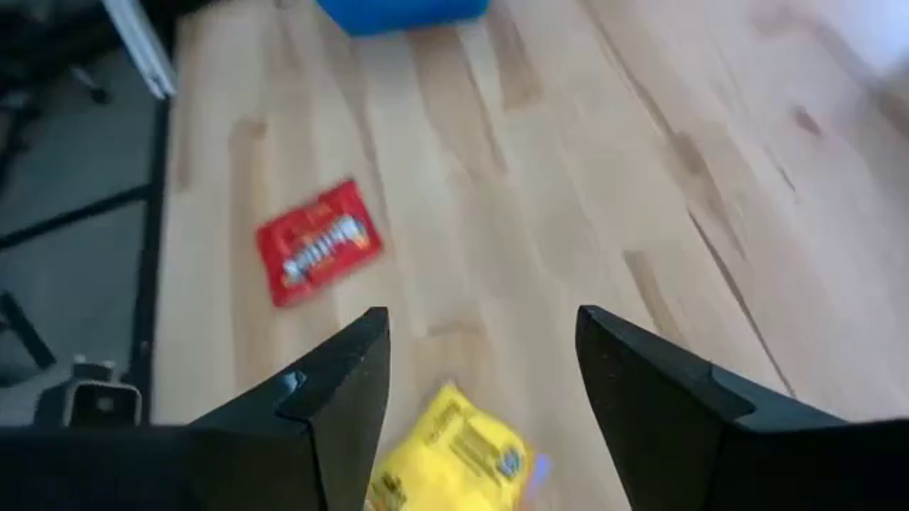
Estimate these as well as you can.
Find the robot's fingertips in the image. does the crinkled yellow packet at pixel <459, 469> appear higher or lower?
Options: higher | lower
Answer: lower
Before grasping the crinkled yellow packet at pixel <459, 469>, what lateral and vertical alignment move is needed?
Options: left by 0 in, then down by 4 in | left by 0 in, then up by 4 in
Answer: left by 0 in, then down by 4 in
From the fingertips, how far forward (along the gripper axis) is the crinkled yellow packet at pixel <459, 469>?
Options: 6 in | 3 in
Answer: 3 in
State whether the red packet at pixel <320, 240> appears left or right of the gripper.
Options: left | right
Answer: left
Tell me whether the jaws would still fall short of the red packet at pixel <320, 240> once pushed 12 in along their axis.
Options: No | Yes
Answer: No
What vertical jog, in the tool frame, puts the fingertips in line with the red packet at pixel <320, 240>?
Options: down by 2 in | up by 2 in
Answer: down by 2 in
